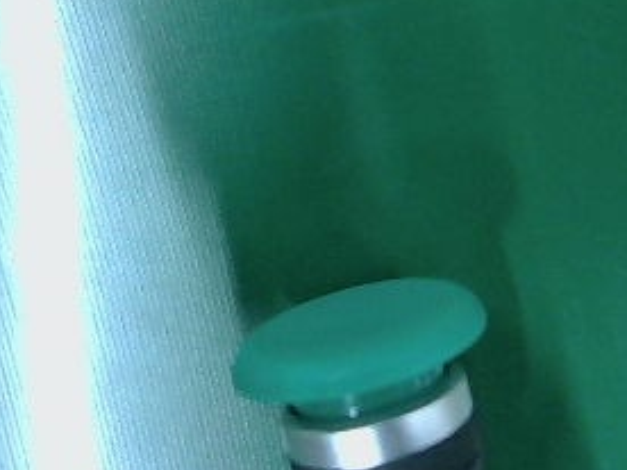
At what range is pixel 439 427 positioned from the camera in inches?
5.87

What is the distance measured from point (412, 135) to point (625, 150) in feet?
0.111

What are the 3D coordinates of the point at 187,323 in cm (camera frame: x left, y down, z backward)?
(2.1, 1.4, -17.8)

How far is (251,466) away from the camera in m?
0.184

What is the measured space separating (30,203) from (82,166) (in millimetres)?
11

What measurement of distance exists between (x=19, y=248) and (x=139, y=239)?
2.0 centimetres

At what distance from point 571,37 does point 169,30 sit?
0.063 metres

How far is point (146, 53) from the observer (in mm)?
165

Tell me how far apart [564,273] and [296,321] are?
0.045 m

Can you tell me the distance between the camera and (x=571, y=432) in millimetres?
178

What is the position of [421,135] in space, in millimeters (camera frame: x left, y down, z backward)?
(-17, -16, -165)

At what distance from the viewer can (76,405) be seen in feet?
0.600

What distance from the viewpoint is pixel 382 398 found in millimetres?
150

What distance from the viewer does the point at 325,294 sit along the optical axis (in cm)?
17.4

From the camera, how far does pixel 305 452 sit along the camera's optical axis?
15.1 cm

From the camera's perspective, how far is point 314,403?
0.494ft

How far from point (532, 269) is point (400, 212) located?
0.023m

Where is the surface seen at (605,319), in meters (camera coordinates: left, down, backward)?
(-0.048, 0.014, -0.172)
